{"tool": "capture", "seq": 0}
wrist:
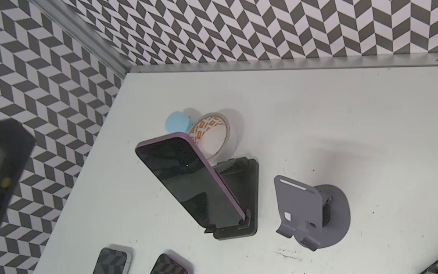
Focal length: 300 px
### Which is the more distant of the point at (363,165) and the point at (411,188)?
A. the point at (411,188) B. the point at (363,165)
B. the point at (363,165)

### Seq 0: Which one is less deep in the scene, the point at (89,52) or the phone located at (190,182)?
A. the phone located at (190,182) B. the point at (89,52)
A. the phone located at (190,182)

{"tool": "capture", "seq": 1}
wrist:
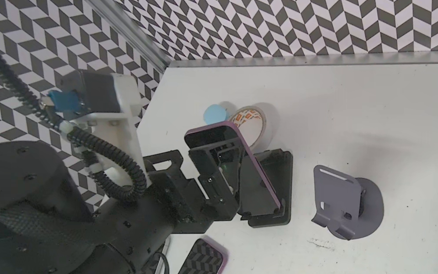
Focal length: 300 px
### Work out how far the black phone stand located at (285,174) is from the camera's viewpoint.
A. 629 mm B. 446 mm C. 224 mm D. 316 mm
B. 446 mm

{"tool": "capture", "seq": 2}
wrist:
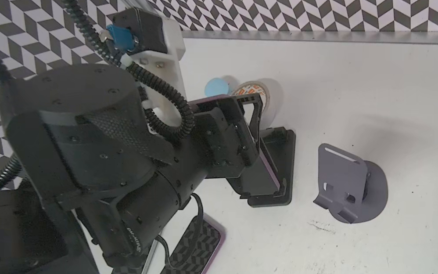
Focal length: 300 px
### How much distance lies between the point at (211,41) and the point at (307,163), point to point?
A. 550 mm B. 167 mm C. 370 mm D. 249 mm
C. 370 mm

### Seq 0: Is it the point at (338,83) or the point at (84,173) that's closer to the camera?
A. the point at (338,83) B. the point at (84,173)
A. the point at (338,83)

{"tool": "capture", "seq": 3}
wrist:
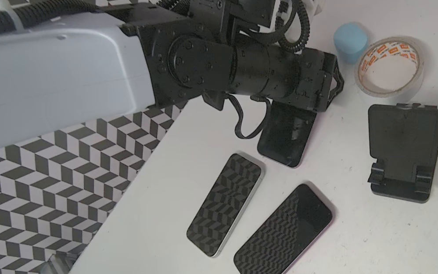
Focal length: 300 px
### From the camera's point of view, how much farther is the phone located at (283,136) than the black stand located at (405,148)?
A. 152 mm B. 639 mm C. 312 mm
A. 152 mm

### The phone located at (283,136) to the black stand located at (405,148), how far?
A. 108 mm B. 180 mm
B. 180 mm

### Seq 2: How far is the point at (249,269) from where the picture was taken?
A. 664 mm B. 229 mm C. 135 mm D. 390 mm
D. 390 mm

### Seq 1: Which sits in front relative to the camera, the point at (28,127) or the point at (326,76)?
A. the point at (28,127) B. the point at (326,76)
B. the point at (326,76)

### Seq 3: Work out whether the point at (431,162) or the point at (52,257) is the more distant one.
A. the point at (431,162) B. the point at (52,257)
B. the point at (52,257)

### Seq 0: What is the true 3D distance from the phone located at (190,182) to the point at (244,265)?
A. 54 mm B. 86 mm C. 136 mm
C. 136 mm

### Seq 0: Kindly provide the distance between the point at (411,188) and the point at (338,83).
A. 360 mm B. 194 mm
B. 194 mm

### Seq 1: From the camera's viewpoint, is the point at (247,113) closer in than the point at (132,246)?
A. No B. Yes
A. No

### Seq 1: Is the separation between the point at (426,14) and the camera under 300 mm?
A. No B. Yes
A. No

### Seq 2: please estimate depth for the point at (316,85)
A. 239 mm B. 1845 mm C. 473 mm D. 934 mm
C. 473 mm

